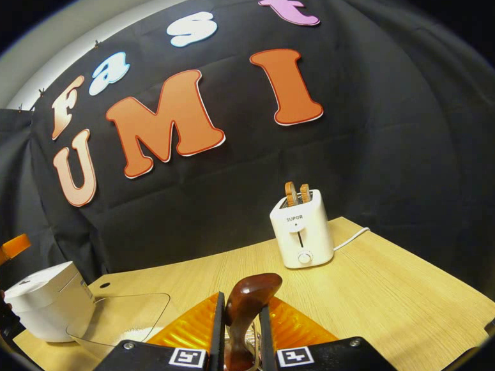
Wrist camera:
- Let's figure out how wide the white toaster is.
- 4.6 inches
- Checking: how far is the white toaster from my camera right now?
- 15.7 inches
